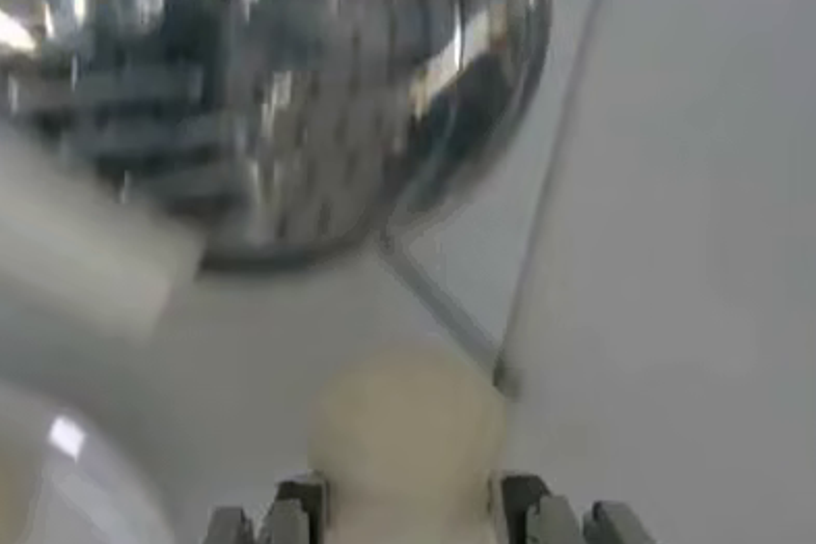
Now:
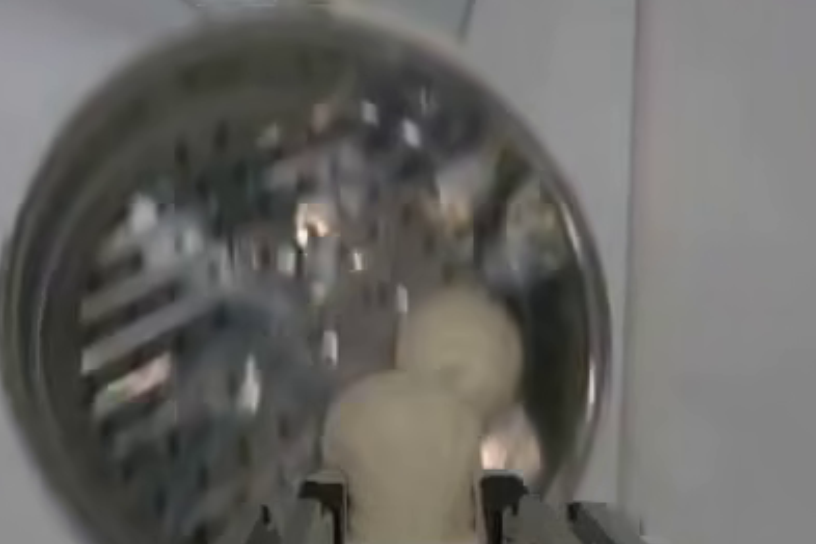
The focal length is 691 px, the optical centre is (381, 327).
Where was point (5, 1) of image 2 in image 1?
out of view
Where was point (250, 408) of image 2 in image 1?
[131, 22]
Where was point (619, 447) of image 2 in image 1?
[503, 303]
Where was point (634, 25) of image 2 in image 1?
out of view
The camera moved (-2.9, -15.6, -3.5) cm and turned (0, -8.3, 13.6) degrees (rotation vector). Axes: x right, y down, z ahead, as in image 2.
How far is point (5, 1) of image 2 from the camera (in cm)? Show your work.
Same point in image 1: out of view, so can't triangulate
Depth by eye ≈ 51.1 cm
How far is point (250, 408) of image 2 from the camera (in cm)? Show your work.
Same point in image 1: (131, 22)
Lens distortion: small
Corrected for the turn = (131, 22) rotated by (0, 8.3, -13.6) degrees = (178, 89)
Shift in y = 89 - 408 = -319 px
Pixels from centre = 89 - 327 = -238 px
Depth = (focal length * move down - pixels from centre * move ahead) / shift = (691 * (-15.6) - (-238) * (-3.5)) / (-319) = (-10779.6 - 833) / (-319) = -11612.6 / (-319) = 36.4 cm
